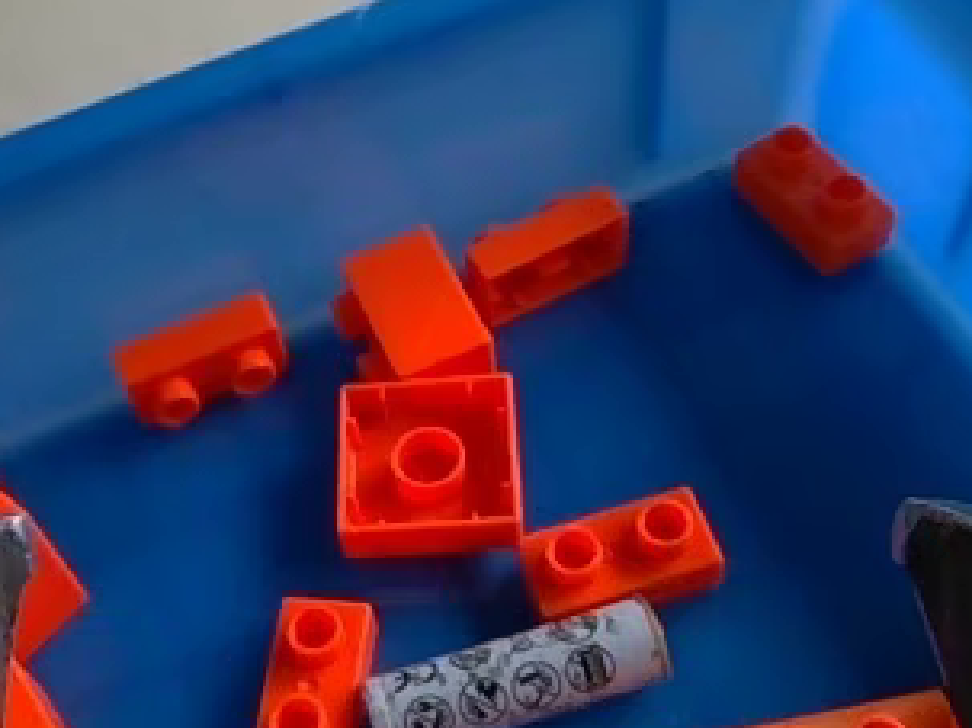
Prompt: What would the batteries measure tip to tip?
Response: Approx. 4.6 centimeters

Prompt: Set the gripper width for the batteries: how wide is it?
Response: Approx. 1.3 centimeters

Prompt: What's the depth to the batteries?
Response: Approx. 19.0 centimeters

